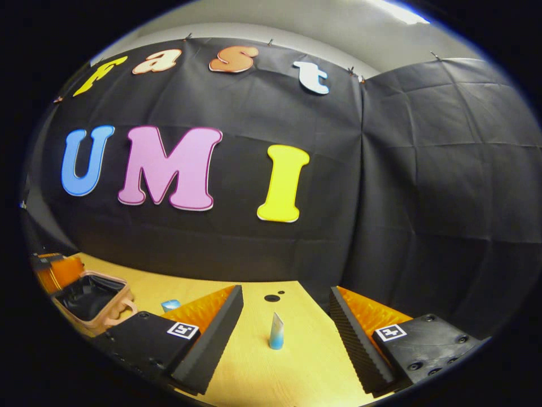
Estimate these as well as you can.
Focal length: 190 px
[request] Compute the norm of the vector from the standing blue tube at x=276, y=332 to the spot at pixel x=390, y=241. (Unit: inches)
[reply] About 23.1 inches
[request] Please report the distance between the lens and the spot at pixel x=390, y=241. (Unit: inches)
[reply] About 23.6 inches
[request] what is distance of the spot at pixel x=337, y=235 to the camera
(Unit: inches)
[reply] About 29.0 inches
[request] Estimate how far from the lens the standing blue tube at x=276, y=332 is. (Unit: inches)
[reply] About 11.5 inches
[request] What's the straight distance from the spot at pixel x=217, y=130 over to the spot at pixel x=425, y=236? (Unit: inches)
[reply] About 34.6 inches
[request] How far is the spot at pixel x=297, y=94 from me, looking through this camera? (Unit: inches)
[reply] About 26.2 inches
[request] Does the spot at pixel x=304, y=258 appear closer to the camera than the spot at pixel x=425, y=236 in this picture? Write 1 for yes and 0 for no.
[reply] 0
[request] From this vantage point, how far off is the spot at pixel x=217, y=130? (Unit: inches)
[reply] About 22.2 inches
